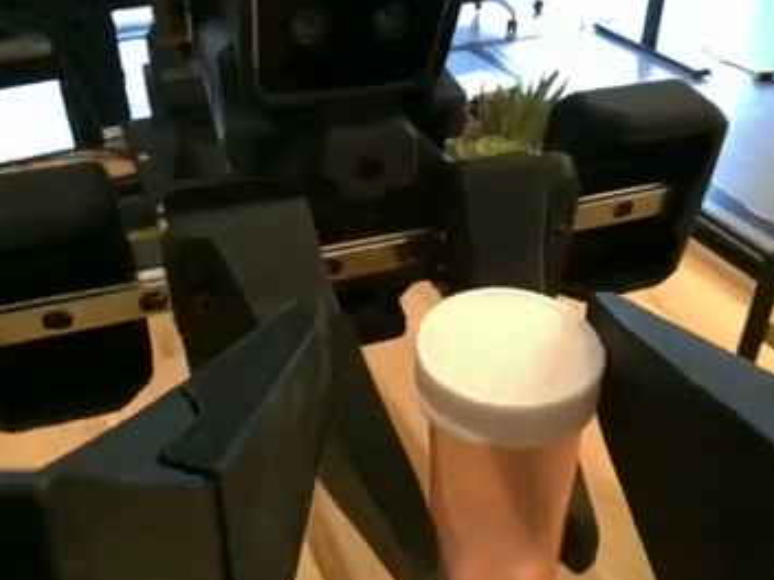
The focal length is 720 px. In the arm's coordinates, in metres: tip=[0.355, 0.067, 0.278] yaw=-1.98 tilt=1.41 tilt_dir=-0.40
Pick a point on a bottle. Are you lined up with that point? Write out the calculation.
Bottle: at (506, 381)
Where the gripper would land if lowered vertically: (468, 322)
Gap right in the picture ≈ 0.005 m
Gap up in the picture ≈ -0.014 m
Picture right, in the arm's axes = (cos(yaw), sin(yaw)) = (cos(-1.98), sin(-1.98)) = (-0.398, -0.917)
Picture up, in the arm's axes = (-sin(yaw), cos(yaw)) = (0.917, -0.398)
Move = gap right · picture right + gap up · picture up = 0.005 · (-0.398, -0.917) + (-0.014) · (0.917, -0.398) = (-0.015, 0.001) m
Goal = tip + move = (0.355, 0.067) + (-0.015, 0.001) = (0.340, 0.068) m
Length of the move = √((-0.015)² + 0.001²) = 0.015 m
Lined up (within 0.02 m)? 0.015 < 0.02, so yes
